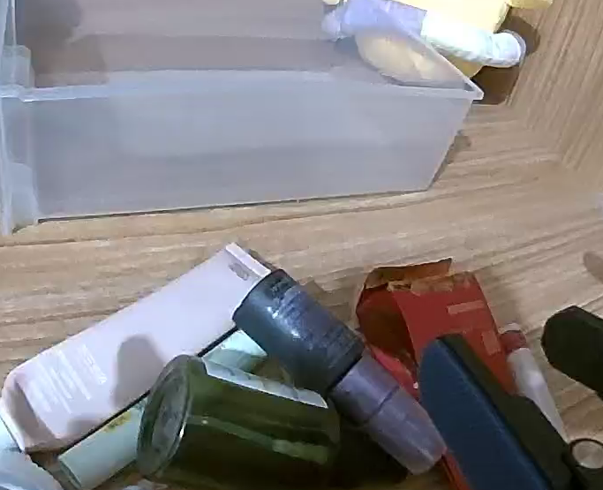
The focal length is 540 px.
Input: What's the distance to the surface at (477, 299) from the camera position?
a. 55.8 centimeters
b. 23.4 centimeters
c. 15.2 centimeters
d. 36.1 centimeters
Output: b
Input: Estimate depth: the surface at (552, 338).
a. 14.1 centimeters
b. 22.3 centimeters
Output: a
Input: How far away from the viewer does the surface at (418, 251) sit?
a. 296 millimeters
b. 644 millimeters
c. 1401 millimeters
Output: a
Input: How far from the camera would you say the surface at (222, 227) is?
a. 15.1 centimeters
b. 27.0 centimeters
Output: b
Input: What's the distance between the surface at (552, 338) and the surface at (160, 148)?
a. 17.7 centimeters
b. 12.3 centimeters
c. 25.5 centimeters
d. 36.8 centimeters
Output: a
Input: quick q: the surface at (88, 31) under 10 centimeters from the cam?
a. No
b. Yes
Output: a
